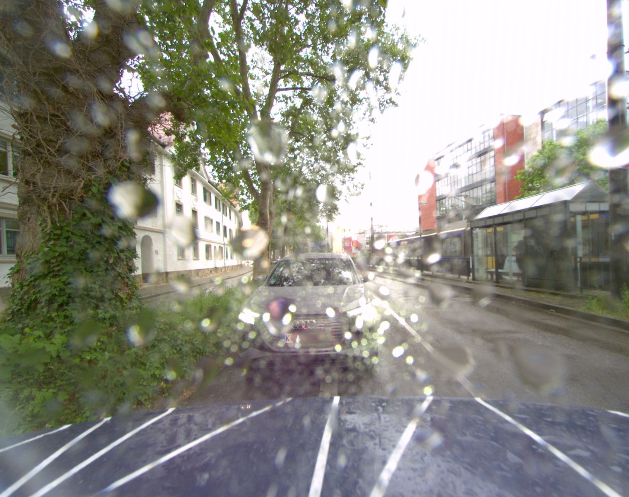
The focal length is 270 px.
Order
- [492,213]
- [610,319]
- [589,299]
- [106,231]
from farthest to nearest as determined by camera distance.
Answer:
[492,213]
[589,299]
[610,319]
[106,231]

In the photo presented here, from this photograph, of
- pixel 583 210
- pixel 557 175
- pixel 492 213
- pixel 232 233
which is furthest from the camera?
pixel 232 233

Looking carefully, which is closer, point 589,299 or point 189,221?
point 589,299

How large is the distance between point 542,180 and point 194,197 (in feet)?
107

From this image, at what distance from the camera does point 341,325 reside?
3.10 m

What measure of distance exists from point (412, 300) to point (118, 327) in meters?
8.34

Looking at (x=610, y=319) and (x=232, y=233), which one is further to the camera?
(x=232, y=233)

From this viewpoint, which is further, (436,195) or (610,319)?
(436,195)

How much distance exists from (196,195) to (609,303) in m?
28.5

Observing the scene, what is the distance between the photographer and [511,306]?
763 centimetres

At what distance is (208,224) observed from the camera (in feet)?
103

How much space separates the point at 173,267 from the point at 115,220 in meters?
20.0

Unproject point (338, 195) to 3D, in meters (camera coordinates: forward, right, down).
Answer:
(20.86, 1.88, -3.95)

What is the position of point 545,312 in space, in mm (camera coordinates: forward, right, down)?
(6432, 5892, 1623)

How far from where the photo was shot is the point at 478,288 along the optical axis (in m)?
10.3

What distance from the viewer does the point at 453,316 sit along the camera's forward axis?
22.1ft

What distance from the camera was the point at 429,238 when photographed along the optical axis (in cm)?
2031

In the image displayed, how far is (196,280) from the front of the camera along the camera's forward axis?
2475cm

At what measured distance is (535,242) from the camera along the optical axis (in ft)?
26.5

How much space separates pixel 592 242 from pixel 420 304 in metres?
5.00

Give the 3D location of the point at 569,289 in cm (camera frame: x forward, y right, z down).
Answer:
(699, 708, 112)

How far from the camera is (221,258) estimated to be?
114 feet

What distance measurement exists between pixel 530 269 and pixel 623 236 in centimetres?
291
